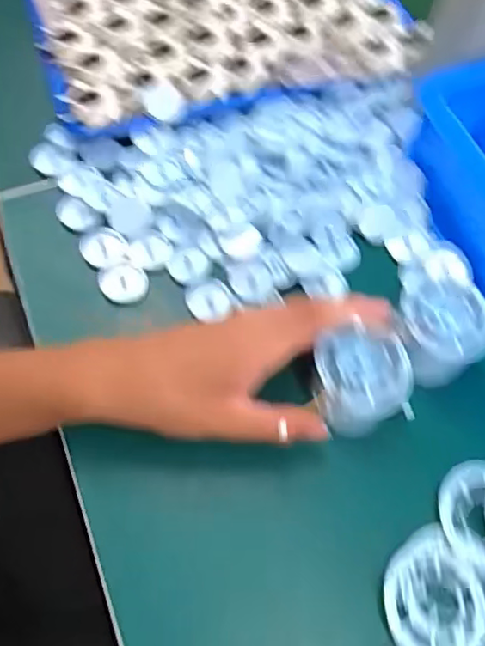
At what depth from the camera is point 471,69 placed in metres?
0.435

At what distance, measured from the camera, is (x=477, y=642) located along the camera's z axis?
348 mm

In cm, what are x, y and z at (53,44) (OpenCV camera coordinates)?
(-16.0, -23.7, 49.2)

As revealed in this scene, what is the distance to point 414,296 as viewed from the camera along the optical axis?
400 mm

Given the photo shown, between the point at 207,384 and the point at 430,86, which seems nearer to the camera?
the point at 207,384

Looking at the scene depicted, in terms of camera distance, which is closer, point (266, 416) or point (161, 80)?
point (266, 416)

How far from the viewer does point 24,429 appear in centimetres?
37.0

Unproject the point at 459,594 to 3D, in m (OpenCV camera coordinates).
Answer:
(0.123, 0.151, 0.358)

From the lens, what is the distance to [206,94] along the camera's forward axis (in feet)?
1.599

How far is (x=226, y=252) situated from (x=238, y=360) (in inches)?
5.26

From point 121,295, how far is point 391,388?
0.197m

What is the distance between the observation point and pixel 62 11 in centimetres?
51.5

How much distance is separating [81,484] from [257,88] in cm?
33.7

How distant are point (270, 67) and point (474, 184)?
0.655ft

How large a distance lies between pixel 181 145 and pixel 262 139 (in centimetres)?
6.6

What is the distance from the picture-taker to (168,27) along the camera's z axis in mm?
506

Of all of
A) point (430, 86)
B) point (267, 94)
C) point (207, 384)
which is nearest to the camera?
point (207, 384)

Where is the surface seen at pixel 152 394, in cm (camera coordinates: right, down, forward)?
(-4.8, 3.7, 33.3)

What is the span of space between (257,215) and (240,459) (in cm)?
17.7

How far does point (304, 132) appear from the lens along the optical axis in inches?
19.00

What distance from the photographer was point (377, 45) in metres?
0.509

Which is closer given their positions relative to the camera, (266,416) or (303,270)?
(266,416)

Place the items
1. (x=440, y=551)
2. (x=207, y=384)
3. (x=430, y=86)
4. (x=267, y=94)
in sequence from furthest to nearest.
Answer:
(x=267, y=94), (x=430, y=86), (x=440, y=551), (x=207, y=384)
